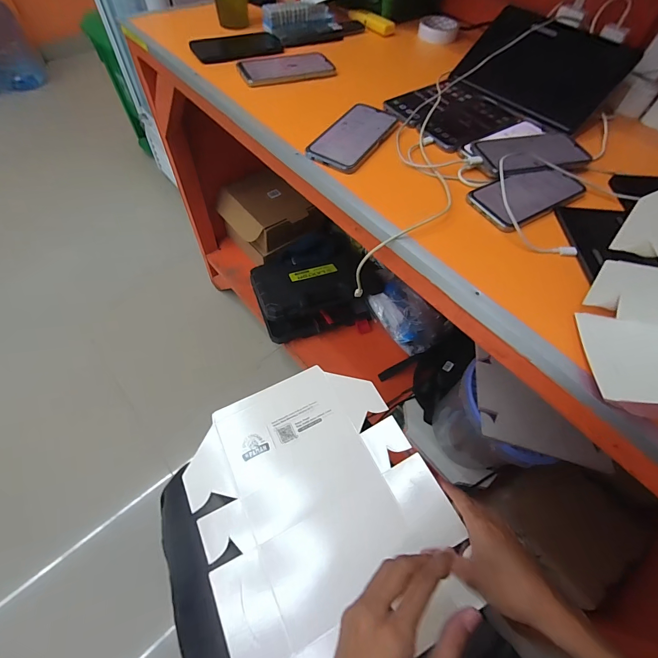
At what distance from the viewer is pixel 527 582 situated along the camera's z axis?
327mm

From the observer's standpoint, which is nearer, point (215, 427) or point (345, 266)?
point (215, 427)

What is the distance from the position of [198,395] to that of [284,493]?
843 millimetres

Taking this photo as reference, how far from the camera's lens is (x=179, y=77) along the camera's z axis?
2.056ft

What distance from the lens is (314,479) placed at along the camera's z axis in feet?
1.51

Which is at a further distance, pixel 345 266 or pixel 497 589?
pixel 345 266

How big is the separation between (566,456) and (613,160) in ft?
1.79

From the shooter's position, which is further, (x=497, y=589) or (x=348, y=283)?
(x=348, y=283)

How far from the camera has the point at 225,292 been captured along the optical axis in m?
1.31

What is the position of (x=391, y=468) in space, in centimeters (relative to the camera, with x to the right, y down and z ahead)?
(8.4, 18.6, 46.0)

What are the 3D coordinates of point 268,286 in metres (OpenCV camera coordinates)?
(-0.186, -0.131, 1.060)

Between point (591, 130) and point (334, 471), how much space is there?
0.71 m

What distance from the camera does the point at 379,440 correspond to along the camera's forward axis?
477mm

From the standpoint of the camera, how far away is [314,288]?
108.6 centimetres

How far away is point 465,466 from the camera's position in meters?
0.88

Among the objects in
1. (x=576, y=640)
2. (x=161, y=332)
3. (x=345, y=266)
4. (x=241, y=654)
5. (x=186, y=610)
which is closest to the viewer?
(x=576, y=640)

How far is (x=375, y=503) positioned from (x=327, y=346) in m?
0.66

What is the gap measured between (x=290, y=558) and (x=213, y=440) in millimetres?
178

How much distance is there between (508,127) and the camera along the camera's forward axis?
22.20 inches

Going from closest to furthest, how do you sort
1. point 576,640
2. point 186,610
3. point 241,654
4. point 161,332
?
point 576,640, point 241,654, point 186,610, point 161,332

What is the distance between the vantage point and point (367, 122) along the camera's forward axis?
541 mm

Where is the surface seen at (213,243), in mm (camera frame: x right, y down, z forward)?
(-410, -304, 1223)

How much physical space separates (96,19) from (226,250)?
1.02 meters
